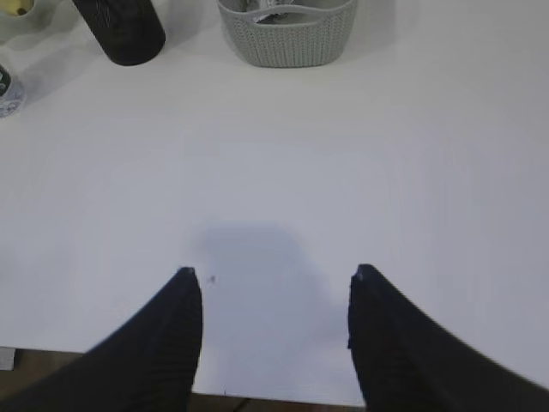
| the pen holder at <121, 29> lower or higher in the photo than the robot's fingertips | higher |
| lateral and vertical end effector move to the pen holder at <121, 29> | left 163 millimeters, then up 40 millimeters |
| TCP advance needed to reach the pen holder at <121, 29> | 417 millimeters |
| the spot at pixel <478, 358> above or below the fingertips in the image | below |
